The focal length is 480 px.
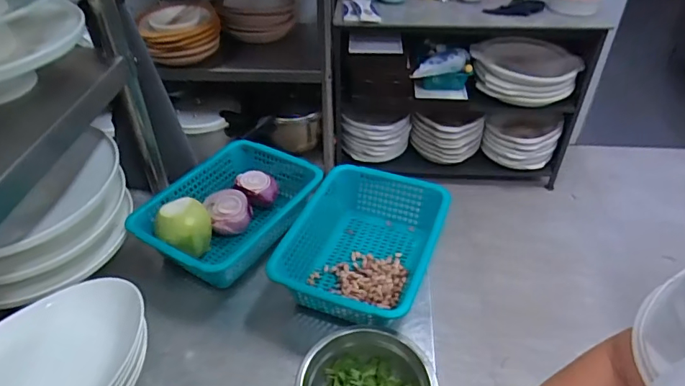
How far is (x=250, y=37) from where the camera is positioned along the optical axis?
7.169 ft

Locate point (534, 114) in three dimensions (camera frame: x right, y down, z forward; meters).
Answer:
(0.846, -0.348, 2.136)

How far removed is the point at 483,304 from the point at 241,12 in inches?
63.59

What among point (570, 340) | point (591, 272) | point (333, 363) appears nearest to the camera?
point (333, 363)

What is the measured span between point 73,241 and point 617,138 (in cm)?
264.8

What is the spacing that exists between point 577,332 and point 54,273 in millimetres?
1632

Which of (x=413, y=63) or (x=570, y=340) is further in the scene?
(x=413, y=63)

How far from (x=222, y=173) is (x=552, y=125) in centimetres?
167.4

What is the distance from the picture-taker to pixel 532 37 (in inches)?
79.37

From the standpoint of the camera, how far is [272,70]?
77.28 inches

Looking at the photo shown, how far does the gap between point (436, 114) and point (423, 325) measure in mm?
1549

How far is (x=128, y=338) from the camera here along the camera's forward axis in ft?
2.198

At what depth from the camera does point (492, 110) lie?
84.49 inches

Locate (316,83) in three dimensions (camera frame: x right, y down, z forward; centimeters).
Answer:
(-10.9, -45.2, 200.6)

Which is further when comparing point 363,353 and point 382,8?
point 382,8

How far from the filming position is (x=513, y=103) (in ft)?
6.971

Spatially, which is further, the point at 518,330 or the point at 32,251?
the point at 518,330

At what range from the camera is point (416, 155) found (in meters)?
2.334

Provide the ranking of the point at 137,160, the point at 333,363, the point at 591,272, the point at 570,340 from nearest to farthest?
the point at 333,363, the point at 137,160, the point at 570,340, the point at 591,272

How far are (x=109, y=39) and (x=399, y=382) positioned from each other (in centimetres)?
67.2

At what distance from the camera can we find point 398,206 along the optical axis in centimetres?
88.4

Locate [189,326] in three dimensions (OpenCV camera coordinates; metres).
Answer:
(-0.236, 0.206, 0.747)

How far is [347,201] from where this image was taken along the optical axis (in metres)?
0.878
